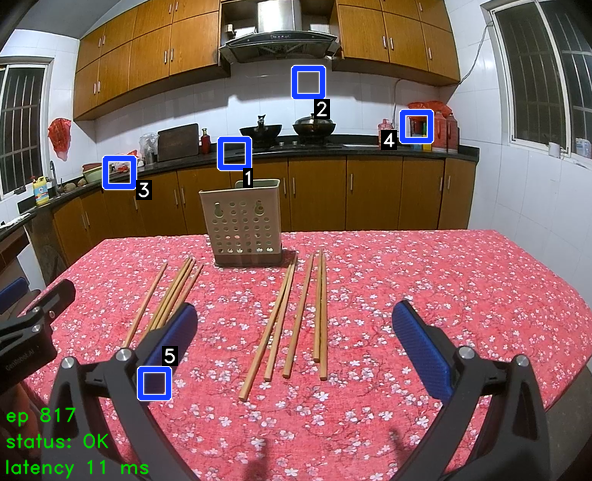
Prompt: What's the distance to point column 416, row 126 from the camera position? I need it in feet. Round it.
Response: Approximately 6 ft

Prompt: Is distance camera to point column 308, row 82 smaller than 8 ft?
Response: Yes

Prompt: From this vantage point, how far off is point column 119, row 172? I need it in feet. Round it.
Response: Approximately 5 ft

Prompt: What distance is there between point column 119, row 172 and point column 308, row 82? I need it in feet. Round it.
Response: Approximately 6 ft

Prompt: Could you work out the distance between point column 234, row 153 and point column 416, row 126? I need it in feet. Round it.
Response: Approximately 5 ft

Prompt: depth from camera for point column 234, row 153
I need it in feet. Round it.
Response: Approximately 5 ft

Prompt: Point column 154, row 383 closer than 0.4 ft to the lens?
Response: Yes

